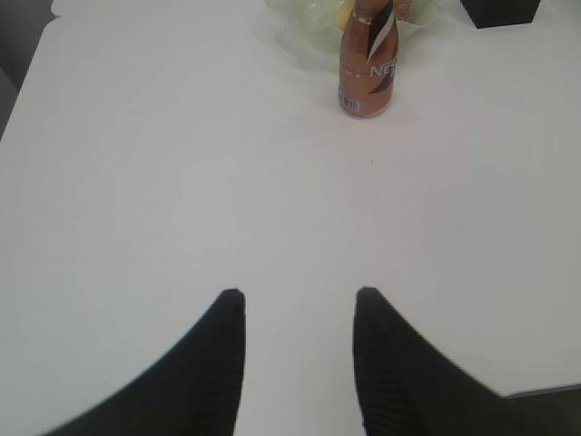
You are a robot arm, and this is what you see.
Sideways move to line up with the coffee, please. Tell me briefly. Roughly 6.9 cm to the right.
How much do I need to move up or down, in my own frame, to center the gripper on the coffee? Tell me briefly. Looks like 3.8 cm up.
